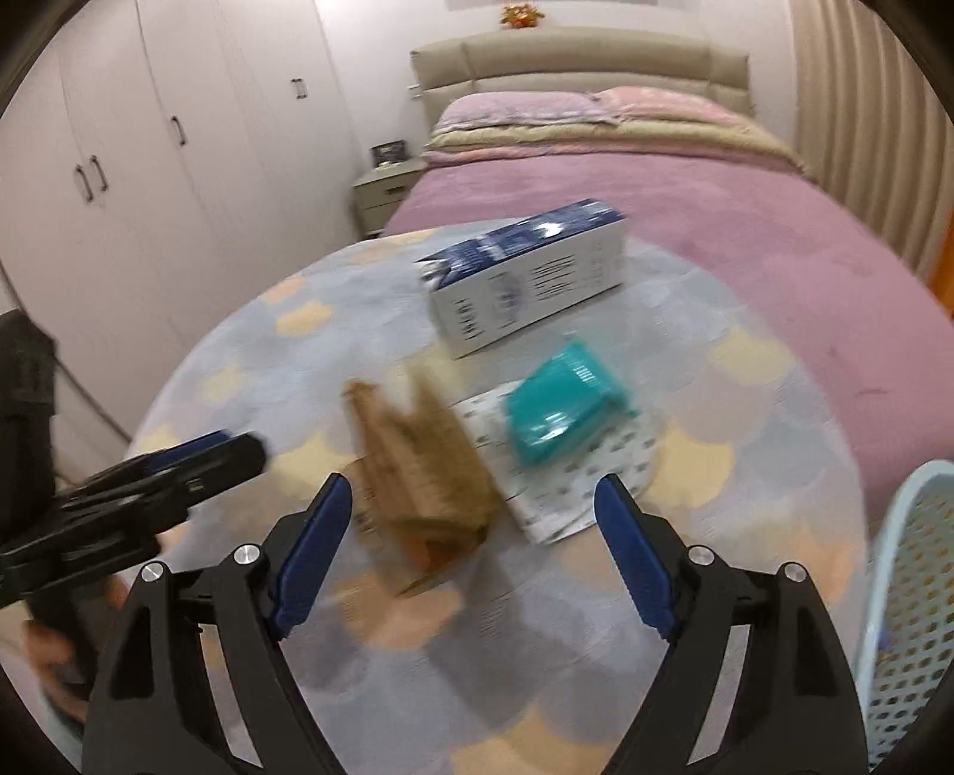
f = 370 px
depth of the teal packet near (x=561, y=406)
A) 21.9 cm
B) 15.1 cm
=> B
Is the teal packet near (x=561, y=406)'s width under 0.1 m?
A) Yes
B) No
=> A
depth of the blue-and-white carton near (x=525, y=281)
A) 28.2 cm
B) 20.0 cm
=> B
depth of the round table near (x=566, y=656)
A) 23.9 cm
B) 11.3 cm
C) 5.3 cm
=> B
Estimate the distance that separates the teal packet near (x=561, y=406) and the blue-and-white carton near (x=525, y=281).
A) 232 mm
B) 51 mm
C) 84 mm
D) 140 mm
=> C
